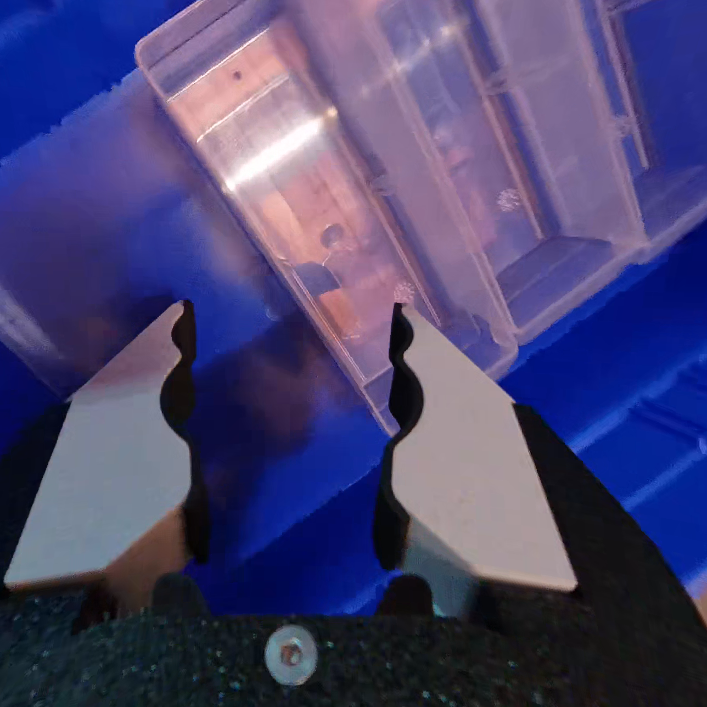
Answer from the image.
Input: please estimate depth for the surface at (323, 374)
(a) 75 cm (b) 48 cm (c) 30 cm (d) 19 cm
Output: (d) 19 cm
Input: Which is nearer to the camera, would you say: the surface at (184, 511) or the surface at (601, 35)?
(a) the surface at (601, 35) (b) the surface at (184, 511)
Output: (b) the surface at (184, 511)
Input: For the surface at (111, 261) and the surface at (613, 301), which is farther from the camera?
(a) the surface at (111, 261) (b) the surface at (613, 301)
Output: (b) the surface at (613, 301)
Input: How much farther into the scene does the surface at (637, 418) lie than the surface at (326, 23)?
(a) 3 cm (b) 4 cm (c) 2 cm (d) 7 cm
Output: (b) 4 cm
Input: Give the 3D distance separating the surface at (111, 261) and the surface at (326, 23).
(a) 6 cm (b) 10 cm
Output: (b) 10 cm
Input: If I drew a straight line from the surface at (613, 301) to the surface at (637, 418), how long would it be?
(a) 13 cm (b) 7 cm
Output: (b) 7 cm
